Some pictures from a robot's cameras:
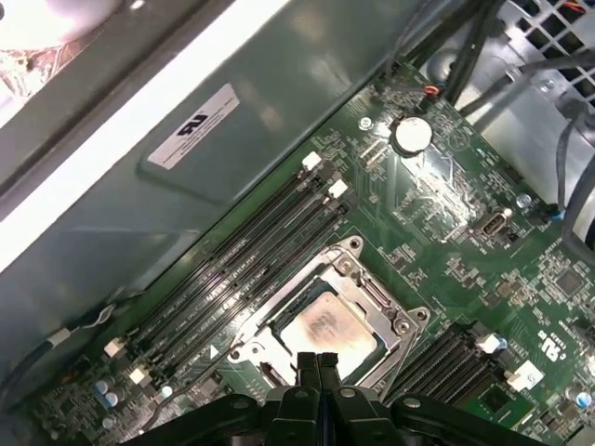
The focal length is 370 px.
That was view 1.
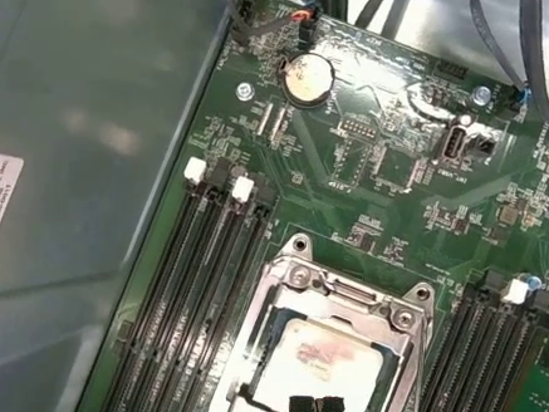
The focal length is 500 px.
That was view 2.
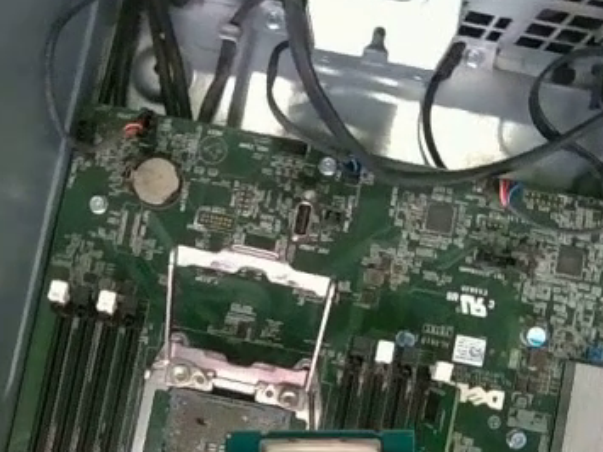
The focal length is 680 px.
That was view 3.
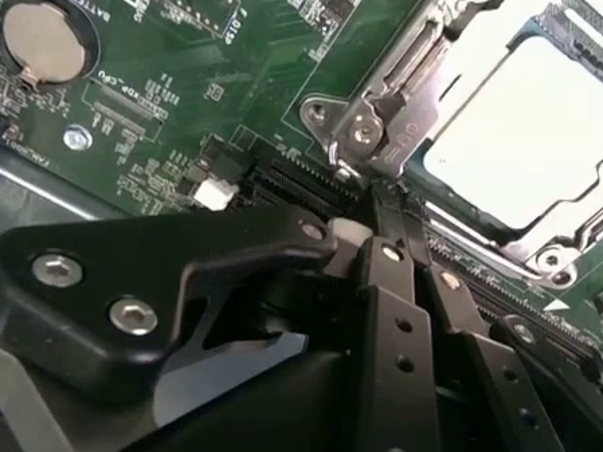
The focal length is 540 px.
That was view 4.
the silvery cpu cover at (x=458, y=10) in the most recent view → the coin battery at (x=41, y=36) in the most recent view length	10.1 centimetres
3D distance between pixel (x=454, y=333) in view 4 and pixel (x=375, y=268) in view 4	2.0 centimetres
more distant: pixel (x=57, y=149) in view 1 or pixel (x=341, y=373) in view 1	pixel (x=341, y=373) in view 1
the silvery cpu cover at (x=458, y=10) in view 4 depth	12.1 centimetres
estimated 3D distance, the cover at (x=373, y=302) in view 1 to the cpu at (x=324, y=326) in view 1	3.0 centimetres
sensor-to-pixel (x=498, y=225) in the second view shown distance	20.8 centimetres
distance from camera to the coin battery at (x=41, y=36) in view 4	13.8 centimetres
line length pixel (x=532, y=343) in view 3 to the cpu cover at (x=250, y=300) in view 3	11.9 centimetres
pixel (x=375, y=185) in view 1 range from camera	21.2 centimetres
